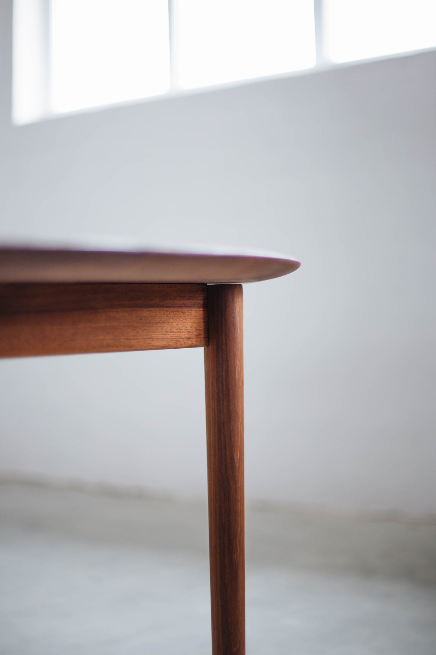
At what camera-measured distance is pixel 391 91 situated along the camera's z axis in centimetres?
157

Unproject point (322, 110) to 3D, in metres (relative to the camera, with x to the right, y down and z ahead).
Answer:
(0.35, -0.73, 1.67)

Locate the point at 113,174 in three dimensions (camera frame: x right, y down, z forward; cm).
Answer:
(-43, -63, 204)

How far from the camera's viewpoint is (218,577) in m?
0.54

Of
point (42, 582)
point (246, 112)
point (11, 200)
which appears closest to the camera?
point (42, 582)

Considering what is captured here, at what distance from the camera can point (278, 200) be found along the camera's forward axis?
1748 millimetres

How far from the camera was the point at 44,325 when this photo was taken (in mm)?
385

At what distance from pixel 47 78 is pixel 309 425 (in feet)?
6.47

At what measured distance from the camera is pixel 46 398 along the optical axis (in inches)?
87.7

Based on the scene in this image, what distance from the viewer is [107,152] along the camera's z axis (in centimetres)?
205

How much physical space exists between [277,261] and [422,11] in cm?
162

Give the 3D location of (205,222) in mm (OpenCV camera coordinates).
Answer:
(-45, -392, 1869)

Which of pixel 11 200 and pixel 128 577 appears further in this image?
pixel 11 200

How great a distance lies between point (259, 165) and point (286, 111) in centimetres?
20

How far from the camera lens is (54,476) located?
2180 mm

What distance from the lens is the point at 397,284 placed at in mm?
1580

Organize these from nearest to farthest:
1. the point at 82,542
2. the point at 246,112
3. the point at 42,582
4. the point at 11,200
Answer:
the point at 42,582
the point at 82,542
the point at 246,112
the point at 11,200

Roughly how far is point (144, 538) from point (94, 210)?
4.27 ft

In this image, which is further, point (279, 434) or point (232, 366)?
point (279, 434)

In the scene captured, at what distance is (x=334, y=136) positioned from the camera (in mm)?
1658

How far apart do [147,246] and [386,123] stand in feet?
4.92

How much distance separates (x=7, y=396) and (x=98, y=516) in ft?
2.89
